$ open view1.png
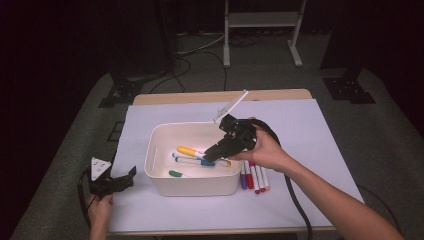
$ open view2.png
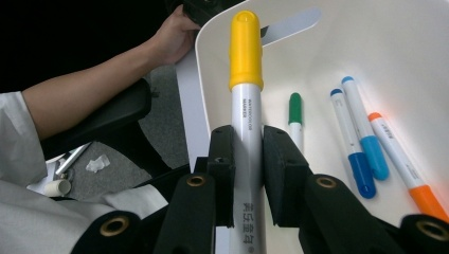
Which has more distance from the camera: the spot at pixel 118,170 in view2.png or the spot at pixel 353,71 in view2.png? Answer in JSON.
{"estimate": "spot at pixel 118,170 in view2.png"}
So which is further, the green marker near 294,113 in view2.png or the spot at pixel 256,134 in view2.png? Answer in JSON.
{"estimate": "green marker near 294,113 in view2.png"}
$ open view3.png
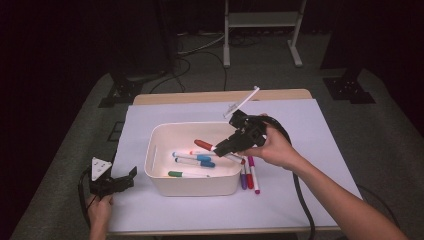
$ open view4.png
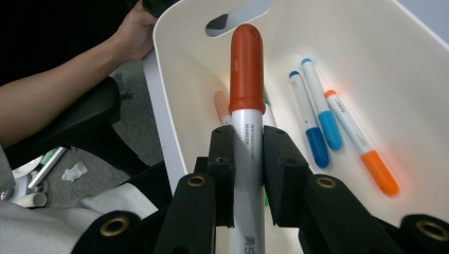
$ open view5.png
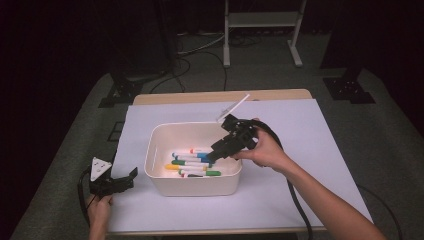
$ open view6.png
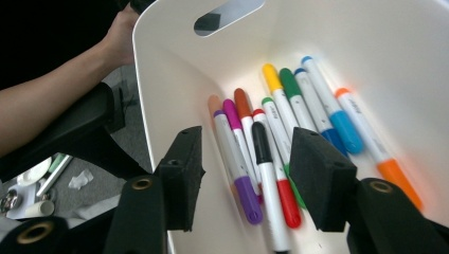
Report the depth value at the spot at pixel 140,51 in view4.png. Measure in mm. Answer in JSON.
{"estimate_mm": 391}
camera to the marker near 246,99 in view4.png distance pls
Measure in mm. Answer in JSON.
{"estimate_mm": 103}
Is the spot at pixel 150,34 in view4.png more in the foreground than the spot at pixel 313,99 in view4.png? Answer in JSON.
{"estimate": false}
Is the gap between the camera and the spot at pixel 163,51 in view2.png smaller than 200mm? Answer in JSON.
{"estimate": false}
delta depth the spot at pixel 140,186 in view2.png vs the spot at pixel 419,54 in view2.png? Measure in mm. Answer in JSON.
{"estimate_mm": 279}
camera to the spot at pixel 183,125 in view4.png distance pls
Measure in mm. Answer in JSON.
{"estimate_mm": 190}
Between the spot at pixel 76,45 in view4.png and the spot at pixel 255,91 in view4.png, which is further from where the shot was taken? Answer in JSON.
{"estimate": "spot at pixel 76,45 in view4.png"}
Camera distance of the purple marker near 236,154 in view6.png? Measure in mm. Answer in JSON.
{"estimate_mm": 260}
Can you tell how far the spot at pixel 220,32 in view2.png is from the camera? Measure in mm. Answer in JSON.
{"estimate_mm": 234}
